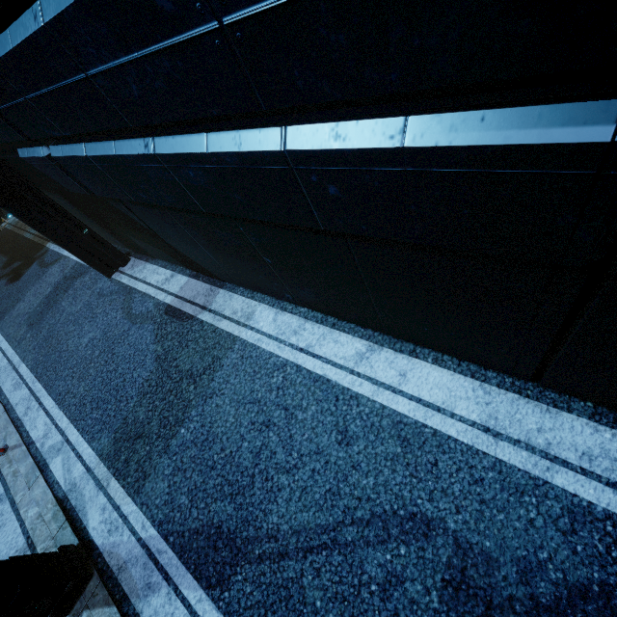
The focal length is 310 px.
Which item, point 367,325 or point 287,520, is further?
point 367,325

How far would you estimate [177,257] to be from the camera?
6418mm

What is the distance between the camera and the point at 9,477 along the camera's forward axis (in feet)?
18.6

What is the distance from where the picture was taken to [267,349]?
4.95 m

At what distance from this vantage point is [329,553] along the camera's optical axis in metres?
3.28

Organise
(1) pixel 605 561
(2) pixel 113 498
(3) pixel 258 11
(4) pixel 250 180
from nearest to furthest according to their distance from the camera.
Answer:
(3) pixel 258 11 → (4) pixel 250 180 → (1) pixel 605 561 → (2) pixel 113 498

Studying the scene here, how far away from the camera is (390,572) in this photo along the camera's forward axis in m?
3.01

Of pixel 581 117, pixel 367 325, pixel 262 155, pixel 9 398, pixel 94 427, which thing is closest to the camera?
pixel 581 117

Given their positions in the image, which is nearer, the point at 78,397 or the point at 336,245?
the point at 336,245

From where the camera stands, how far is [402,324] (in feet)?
12.1

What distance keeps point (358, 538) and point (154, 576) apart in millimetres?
2662

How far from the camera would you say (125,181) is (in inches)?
141

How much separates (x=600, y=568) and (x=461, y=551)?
1037 millimetres

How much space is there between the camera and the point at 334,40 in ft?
3.94

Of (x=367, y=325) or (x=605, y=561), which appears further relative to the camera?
(x=367, y=325)

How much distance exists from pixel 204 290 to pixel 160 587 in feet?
14.9

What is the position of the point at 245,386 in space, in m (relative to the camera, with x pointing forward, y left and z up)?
(4.75, 0.97, -1.19)

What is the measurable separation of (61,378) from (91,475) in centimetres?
272

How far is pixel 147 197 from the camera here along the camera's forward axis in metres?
3.68

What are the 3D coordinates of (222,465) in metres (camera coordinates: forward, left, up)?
(4.24, 1.19, -2.15)

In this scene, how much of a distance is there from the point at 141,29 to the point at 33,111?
2594mm

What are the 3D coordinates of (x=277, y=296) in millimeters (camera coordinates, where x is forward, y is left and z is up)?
(5242, 532, 205)

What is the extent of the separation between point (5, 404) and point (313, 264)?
26.9 feet
